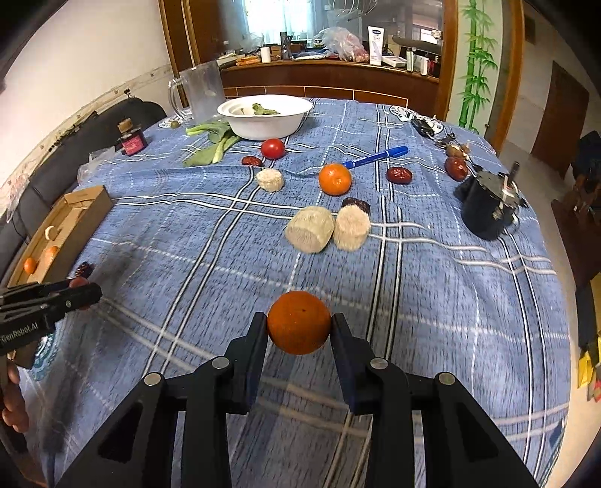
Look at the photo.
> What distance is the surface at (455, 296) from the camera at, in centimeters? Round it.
15 cm from the camera.
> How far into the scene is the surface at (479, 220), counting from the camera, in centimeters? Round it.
I'd estimate 18 cm.
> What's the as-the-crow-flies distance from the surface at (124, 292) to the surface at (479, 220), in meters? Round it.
Looks like 0.36 m.
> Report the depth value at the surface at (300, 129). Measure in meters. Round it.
Approximately 0.34 m.
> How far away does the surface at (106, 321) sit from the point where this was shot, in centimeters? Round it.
The camera is 16 cm from the surface at (106, 321).
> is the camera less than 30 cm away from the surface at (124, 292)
Yes
